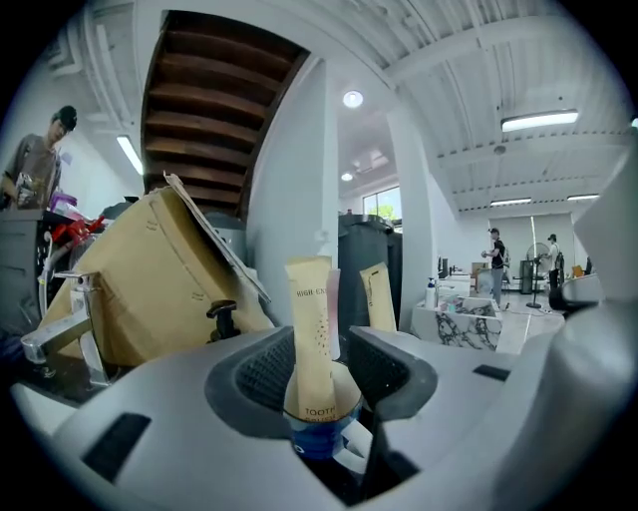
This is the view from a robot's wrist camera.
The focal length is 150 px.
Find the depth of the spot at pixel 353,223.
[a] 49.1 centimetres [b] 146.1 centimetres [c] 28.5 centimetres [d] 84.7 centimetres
d
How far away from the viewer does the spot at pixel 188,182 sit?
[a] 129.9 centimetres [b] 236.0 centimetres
a
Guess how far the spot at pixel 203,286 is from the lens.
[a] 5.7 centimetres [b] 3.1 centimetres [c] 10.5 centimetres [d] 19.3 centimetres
d
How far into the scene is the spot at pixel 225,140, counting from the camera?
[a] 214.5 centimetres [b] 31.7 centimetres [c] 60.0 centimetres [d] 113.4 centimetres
d
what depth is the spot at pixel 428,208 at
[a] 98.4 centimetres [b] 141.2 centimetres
a
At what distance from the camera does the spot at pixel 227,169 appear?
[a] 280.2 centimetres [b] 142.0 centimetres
b
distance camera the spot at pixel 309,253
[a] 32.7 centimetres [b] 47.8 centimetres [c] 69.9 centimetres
c
